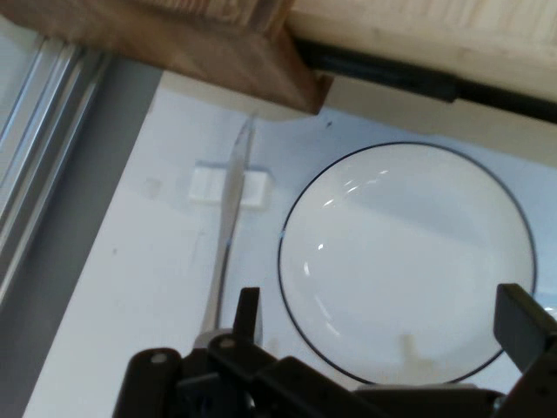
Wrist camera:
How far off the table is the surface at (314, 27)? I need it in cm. 10.5cm
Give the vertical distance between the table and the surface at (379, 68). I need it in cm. 7.1cm
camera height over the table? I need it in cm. 41.8cm
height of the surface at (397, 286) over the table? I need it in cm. 0.0cm
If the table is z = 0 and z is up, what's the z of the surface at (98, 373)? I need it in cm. 0.0cm
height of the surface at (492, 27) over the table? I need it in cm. 11.7cm
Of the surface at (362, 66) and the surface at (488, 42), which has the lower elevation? the surface at (362, 66)
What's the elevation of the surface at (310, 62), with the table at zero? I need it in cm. 6.3cm
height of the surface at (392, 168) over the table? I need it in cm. 1.7cm
